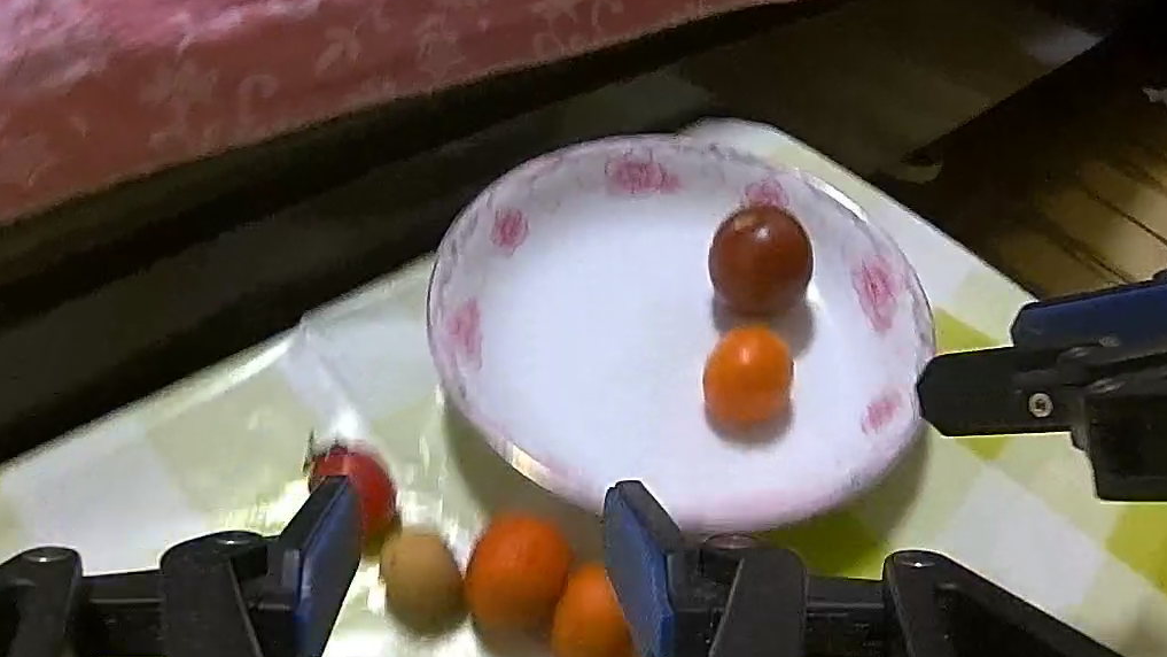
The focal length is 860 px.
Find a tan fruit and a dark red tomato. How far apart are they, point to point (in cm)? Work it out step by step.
Tan fruit: pixel (422, 579), depth ≈ 23.9 cm
Dark red tomato: pixel (761, 257), depth ≈ 29.7 cm
Offset across the image ≈ 15.2 cm
Depth offset = 29.7 − 23.9 = 5.8 cm
Straight-line distance = √(offset across the image² + depth offset²) = √(15.2² + 5.8²) = 16.3 cm
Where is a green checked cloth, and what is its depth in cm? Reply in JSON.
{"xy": [1109, 559], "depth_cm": 23.4}
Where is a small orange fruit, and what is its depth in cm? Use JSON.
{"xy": [749, 378], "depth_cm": 27.9}
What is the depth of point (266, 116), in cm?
29.6
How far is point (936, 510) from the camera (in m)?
0.26
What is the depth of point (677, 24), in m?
0.39
